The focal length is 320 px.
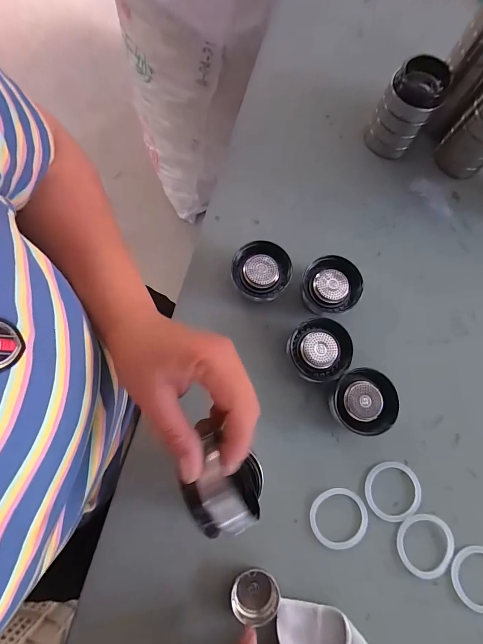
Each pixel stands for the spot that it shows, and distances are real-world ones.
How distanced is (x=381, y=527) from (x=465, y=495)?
9.9 centimetres

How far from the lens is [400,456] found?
35.2 centimetres

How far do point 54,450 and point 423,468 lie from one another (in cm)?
35.5

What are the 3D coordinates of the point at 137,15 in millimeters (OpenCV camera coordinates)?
(-216, -634, 667)

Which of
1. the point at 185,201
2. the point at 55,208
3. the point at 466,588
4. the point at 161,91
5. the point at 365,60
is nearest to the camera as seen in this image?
the point at 55,208

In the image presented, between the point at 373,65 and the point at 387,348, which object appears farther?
the point at 373,65

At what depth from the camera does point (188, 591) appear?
12.44 inches

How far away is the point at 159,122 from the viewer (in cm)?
92.1

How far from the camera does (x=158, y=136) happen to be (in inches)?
38.24

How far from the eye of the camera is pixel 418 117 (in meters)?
0.376

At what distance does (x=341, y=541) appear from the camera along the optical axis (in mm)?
329

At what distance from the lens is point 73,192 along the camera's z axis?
30.1 cm

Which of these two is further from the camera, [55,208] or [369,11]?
[369,11]

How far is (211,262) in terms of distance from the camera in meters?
0.403

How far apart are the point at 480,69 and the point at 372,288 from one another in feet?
0.897

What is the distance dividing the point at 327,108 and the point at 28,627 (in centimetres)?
104.9

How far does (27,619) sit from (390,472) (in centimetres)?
76.3

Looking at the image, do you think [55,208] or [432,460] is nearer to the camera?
[55,208]

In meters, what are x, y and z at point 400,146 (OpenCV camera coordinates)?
(0.210, -0.233, 0.428)

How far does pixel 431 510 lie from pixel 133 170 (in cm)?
125.1

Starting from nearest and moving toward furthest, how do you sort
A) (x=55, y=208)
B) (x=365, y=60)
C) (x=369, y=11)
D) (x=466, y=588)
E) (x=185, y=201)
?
(x=55, y=208) → (x=466, y=588) → (x=369, y=11) → (x=365, y=60) → (x=185, y=201)

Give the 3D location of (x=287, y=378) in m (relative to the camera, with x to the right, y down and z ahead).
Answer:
(0.051, 0.063, 0.357)

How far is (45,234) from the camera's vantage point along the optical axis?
0.935 feet
